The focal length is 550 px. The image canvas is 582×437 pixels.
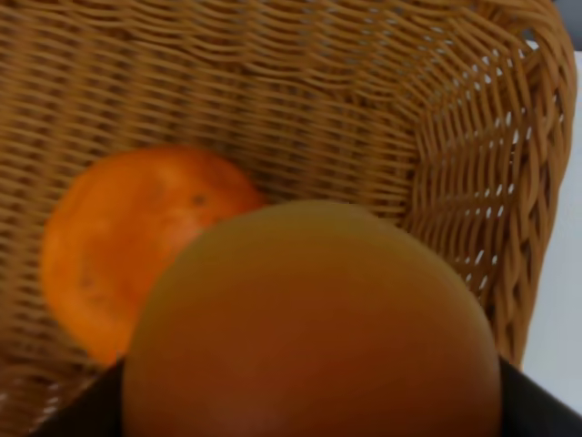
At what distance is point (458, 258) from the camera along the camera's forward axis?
212mm

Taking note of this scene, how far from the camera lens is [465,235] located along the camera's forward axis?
21.0 cm

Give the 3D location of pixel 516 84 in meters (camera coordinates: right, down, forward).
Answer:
(0.082, -0.049, 0.198)

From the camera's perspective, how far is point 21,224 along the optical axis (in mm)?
225

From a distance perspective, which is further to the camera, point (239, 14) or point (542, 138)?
point (239, 14)

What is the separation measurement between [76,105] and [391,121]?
0.13 meters

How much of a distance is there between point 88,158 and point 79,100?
2.4cm

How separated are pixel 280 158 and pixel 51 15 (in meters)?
0.11

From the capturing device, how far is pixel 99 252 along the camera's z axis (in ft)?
0.60

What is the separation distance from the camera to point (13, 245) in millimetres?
224

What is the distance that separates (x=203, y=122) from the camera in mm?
232

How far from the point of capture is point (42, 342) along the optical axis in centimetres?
22.1

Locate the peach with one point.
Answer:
[309,329]

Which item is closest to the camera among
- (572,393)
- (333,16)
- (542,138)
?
(572,393)

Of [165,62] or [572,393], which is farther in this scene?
[165,62]

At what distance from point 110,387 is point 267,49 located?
0.17 meters

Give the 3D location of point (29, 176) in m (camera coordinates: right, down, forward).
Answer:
(-0.106, -0.019, 0.226)

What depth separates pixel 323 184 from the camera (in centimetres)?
23.7
